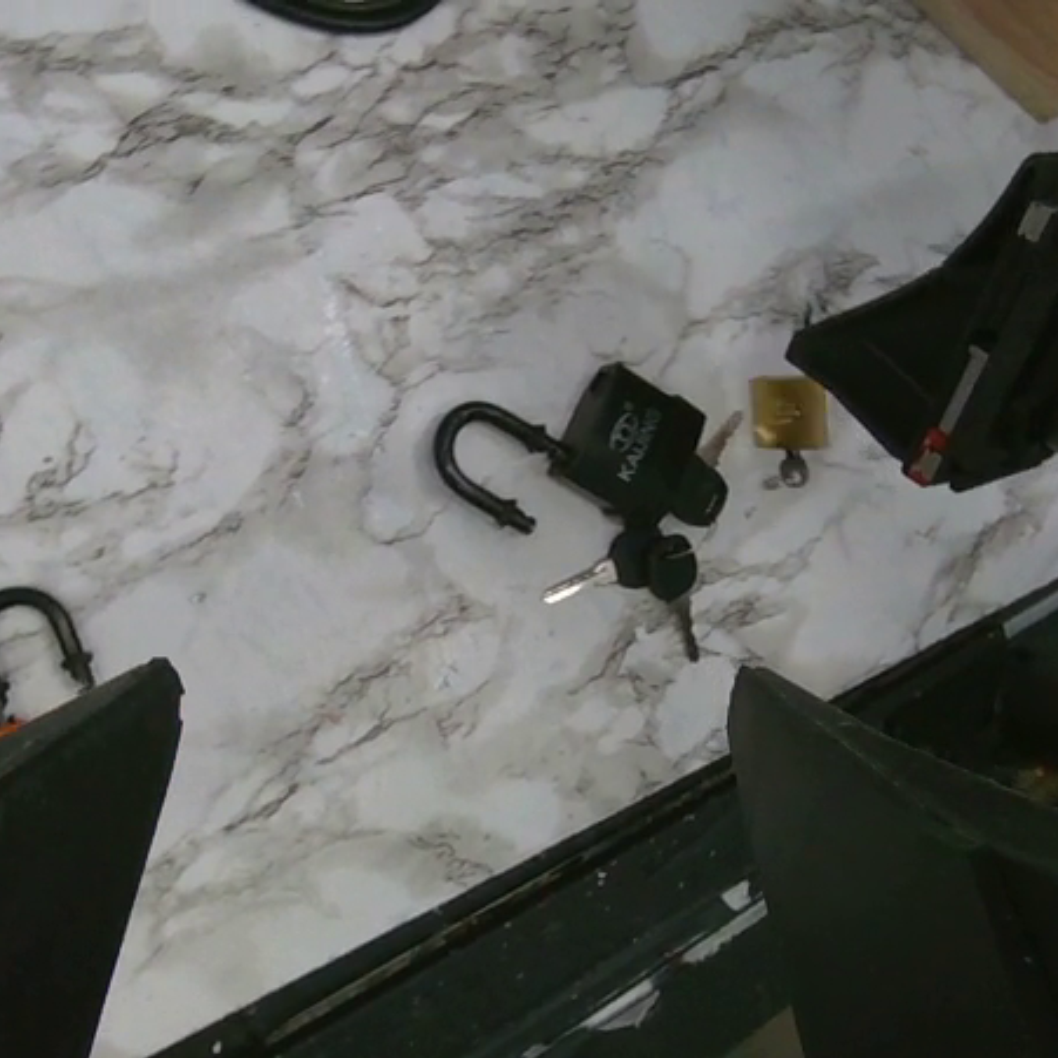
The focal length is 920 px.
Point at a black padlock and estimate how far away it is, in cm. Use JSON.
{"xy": [639, 446], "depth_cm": 37.3}
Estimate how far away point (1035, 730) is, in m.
0.494
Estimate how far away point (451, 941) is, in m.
0.377
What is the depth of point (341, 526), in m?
0.346
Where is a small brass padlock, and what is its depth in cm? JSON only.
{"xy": [787, 414], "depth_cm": 43.7}
